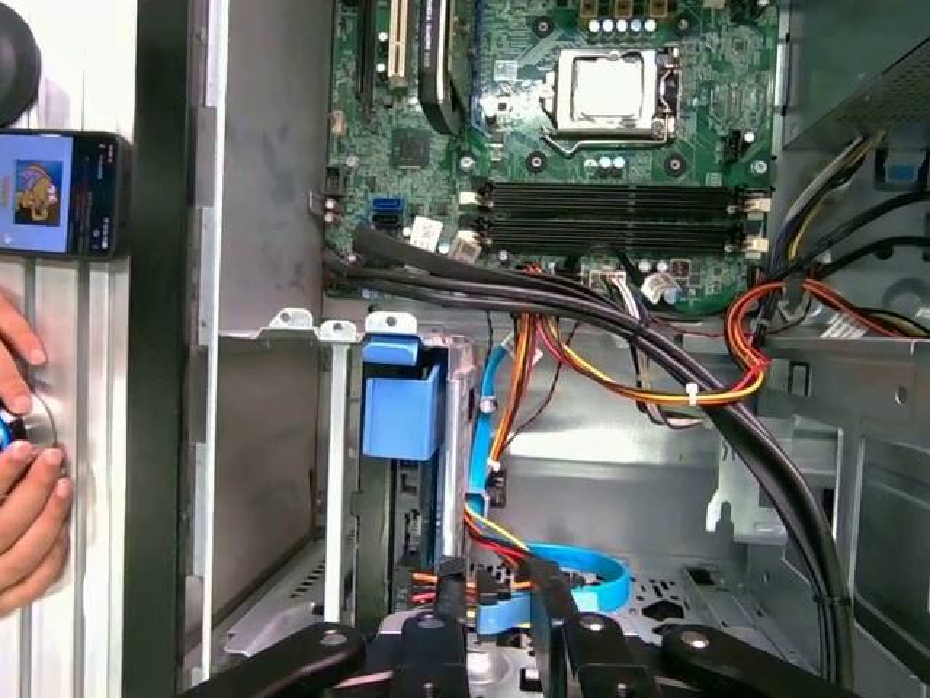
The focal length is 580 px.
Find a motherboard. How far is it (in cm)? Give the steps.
Location: (570, 137)
Edge pixels: (330, 139), (771, 158)
Apparent size = sqrt((771 - 330)**2 + (158 - 139)**2) = 441 px
Physical size ~ 24.6 cm
Distance = focal length * physical size / apparent size = 580 * 24.6 / 441 = 32.4 cm
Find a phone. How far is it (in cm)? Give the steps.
Location: (63, 178)
Edge pixels: (63, 256), (65, 131)
Apparent size = sqrt((65 - 63)**2 + (256 - 131)**2) = 125 px
Physical size ~ 7.9 cm
Distance = focal length * physical size / apparent size = 580 * 7.9 / 125 = 36.7 cm
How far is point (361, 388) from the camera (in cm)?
20.2
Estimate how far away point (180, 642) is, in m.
0.19
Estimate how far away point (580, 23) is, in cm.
31.5
